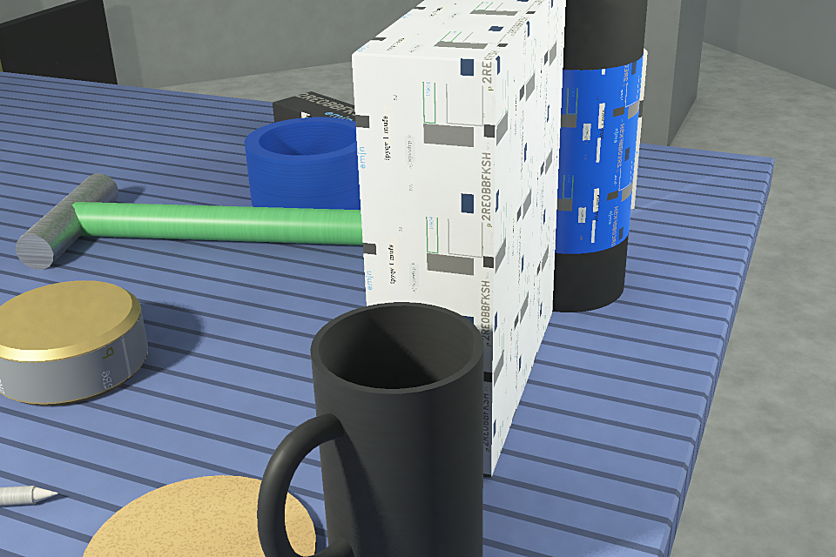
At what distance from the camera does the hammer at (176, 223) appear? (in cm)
68.3 cm.

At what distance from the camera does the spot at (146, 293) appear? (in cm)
62.9 cm.

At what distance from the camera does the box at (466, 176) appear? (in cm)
39.0 cm.

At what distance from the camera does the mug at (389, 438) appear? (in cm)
34.6 cm.

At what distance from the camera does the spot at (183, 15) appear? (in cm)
340.1 cm.

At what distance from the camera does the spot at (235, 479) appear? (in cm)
45.6 cm.

